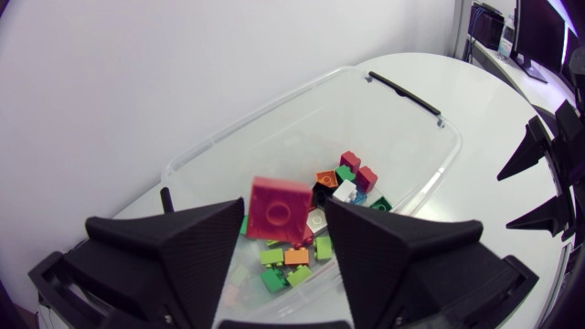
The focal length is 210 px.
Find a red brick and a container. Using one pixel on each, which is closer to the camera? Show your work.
Red brick: at (277, 209), depth ≈ 9.7 cm
Container: at (401, 137), depth ≈ 23.5 cm
Compare the depths: 9.7 < 23.5
Closer to the camera: red brick
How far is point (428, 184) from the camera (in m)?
0.13
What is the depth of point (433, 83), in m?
0.48
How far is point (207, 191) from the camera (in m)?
0.25
